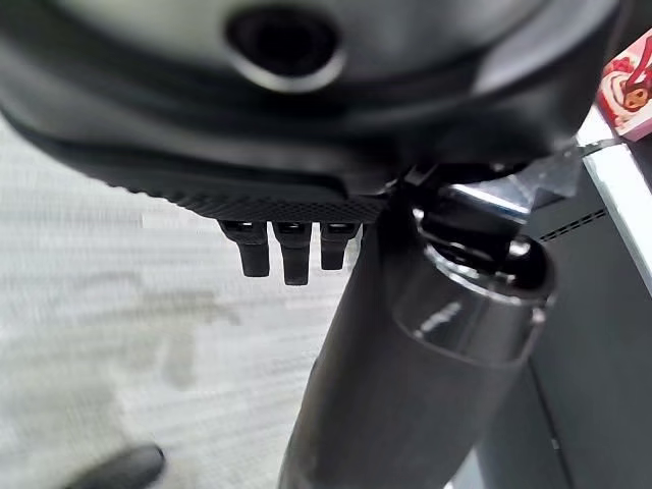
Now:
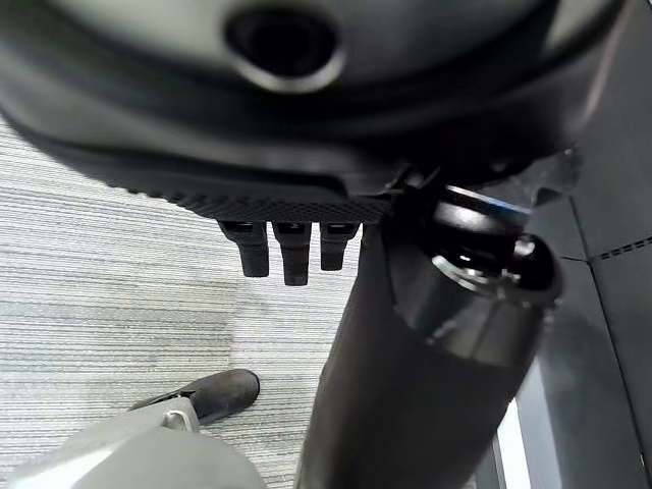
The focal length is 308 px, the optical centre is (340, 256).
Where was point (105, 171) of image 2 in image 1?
on the gripper
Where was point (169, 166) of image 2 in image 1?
on the gripper
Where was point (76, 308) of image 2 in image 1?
out of view
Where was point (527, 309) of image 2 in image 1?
on the gripper
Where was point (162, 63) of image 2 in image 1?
on the gripper
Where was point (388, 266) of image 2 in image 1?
on the gripper
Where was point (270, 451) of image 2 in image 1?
out of view
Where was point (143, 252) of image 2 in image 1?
[45, 351]
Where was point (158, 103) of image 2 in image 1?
on the gripper
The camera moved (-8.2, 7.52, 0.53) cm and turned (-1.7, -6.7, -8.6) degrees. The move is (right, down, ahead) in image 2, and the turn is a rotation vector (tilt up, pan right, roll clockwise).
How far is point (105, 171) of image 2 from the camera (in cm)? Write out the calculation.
Match in image 1: it moves with the camera, so can't triangulate
Depth: about 6.0 cm
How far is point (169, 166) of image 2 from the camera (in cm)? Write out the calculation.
Match in image 1: it moves with the camera, so can't triangulate
Depth: about 6.0 cm
